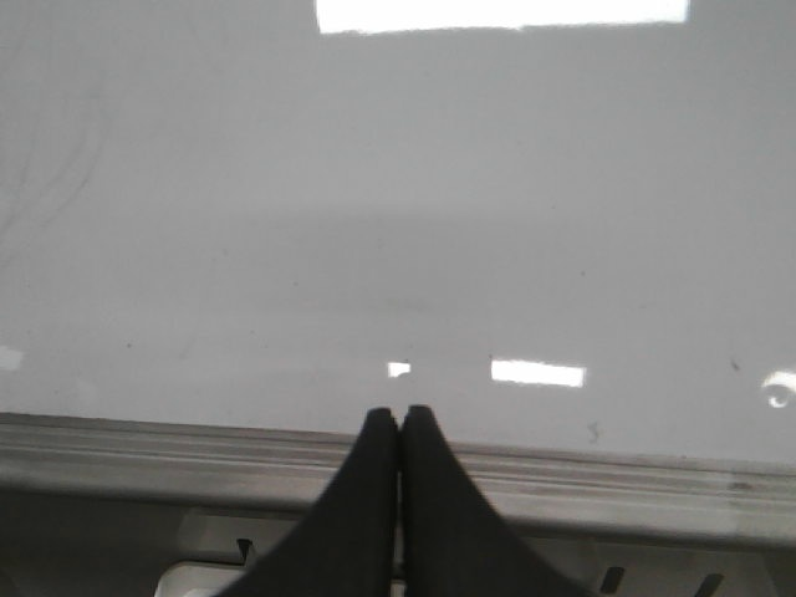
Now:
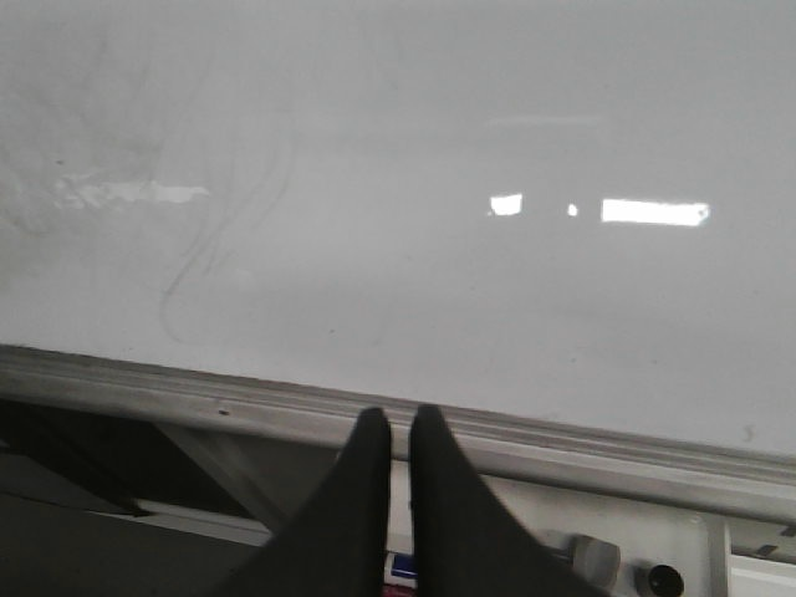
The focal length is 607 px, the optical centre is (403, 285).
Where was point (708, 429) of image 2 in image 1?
[552, 432]
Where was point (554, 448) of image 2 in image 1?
hidden
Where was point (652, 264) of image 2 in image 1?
[478, 250]
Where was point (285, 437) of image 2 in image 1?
[56, 487]
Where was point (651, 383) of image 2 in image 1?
[488, 383]
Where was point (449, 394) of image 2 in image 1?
[268, 416]
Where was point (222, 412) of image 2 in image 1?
out of view
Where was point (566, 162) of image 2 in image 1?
[386, 148]
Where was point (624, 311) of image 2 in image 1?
[455, 303]
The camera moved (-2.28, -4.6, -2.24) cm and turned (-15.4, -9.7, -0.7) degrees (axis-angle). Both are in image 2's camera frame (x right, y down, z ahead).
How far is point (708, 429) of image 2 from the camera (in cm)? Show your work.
In image 1: (552, 432)
Lens distortion: small
Corrected for the turn = (552, 432) rotated by (15.4, 9.7, 0.7) degrees = (660, 272)
Disparity in y = 272 - 429 = -157 px
Pixels from centre = 272 - 285 = -13 px
Depth = (focal length * move down - pixels from centre * move ahead) / disparity = (607 * (-4.6) - (-13) * (-2.24)) / (-157) = (-2792.2 - 29.12) / (-157) = -2821.32 / (-157) = 18.0 cm
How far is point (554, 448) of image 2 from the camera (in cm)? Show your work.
In image 1: hidden, so can't triangulate
Depth: about 18.9 cm
